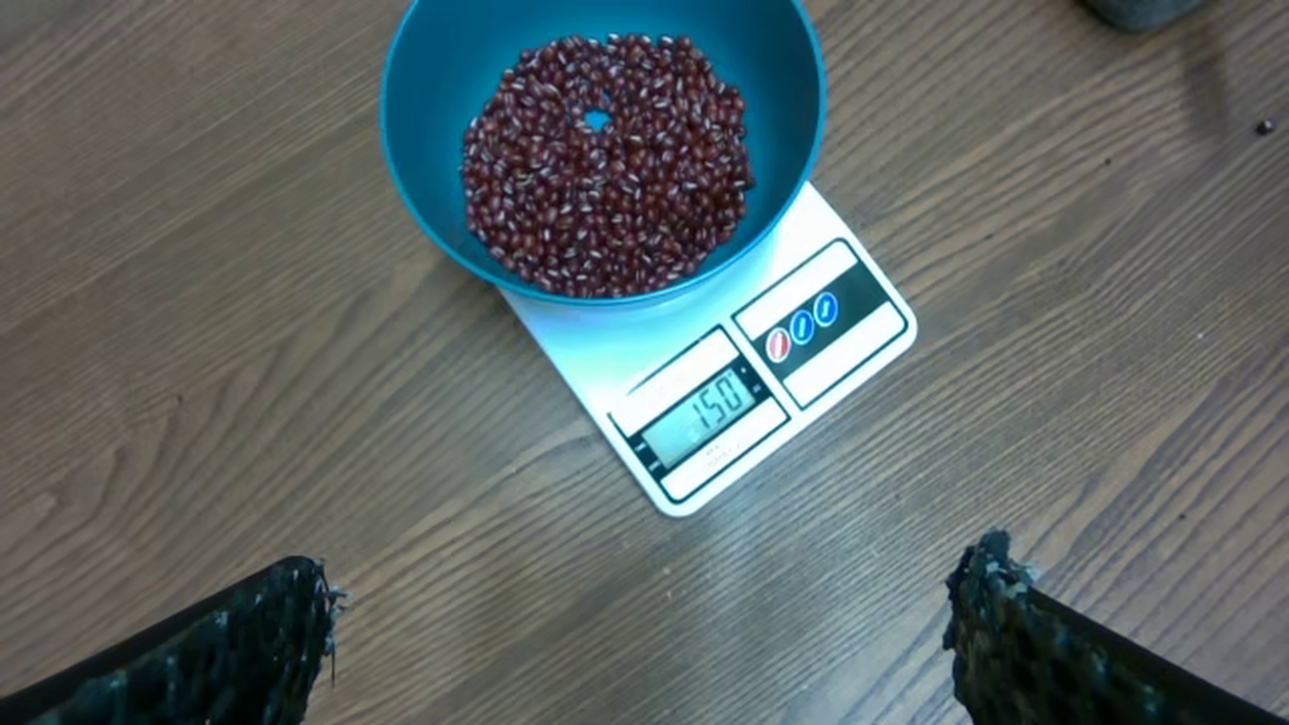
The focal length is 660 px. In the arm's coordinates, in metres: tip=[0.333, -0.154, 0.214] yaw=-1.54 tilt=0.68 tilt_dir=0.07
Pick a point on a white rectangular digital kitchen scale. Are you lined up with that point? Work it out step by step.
White rectangular digital kitchen scale: at (705, 373)
Spot straight below the gripper: (658, 539)
Error right in the picture ≈ 0.022 m
Error up in the picture ≈ 0.075 m
Picture right, in the arm's axes = (cos(yaw), sin(yaw)) = (cos(-1.54), sin(-1.54)) = (0.031, -1.000)
Picture up, in the arm's axes = (-sin(yaw), cos(yaw)) = (1.000, 0.031)
Move = error right * picture right + error up * picture up = 0.022 * (0.031, -1.000) + 0.075 * (1.000, 0.031) = (0.076, -0.020) m
New position = tip + move = (0.333, -0.154) + (0.076, -0.020) = (0.409, -0.174) m
Distance to move = sqrt(0.076^2 + (-0.020)^2) = 0.079 m
Lined up (within 0.02 m)? 0.079 >= 0.02, so no
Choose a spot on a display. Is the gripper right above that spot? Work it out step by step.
Display: at (705, 413)
Spot straight below the gripper: (658, 539)
Error right in the picture ≈ 0.022 m
Error up in the picture ≈ 0.057 m
Picture right, in the arm's axes = (cos(yaw), sin(yaw)) = (cos(-1.54), sin(-1.54)) = (0.031, -1.000)
Picture up, in the arm's axes = (-sin(yaw), cos(yaw)) = (1.000, 0.031)
Move = error right * picture right + error up * picture up = 0.022 * (0.031, -1.000) + 0.057 * (1.000, 0.031) = (0.058, -0.020) m
New position = tip + move = (0.333, -0.154) + (0.058, -0.020) = (0.391, -0.174) m
Distance to move = sqrt(0.058^2 + (-0.020)^2) = 0.061 m
Lined up (within 0.02 m)? 0.061 >= 0.02, so no
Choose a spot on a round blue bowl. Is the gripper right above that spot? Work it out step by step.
Round blue bowl: at (464, 39)
Spot straight below the gripper: (658, 539)
Error right in the picture ≈ -0.083 m
Error up in the picture ≈ 0.207 m
Picture right, in the arm's axes = (cos(yaw), sin(yaw)) = (cos(-1.54), sin(-1.54)) = (0.031, -1.000)
Picture up, in the arm's axes = (-sin(yaw), cos(yaw)) = (1.000, 0.031)
Move = error right * picture right + error up * picture up = -0.083 * (0.031, -1.000) + 0.207 * (1.000, 0.031) = (0.204, 0.089) m
New position = tip + move = (0.333, -0.154) + (0.204, 0.089) = (0.537, -0.065) m
Distance to move = sqrt(0.204^2 + 0.089^2) = 0.223 m
Lined up (within 0.02 m)? 0.223 >= 0.02, so no
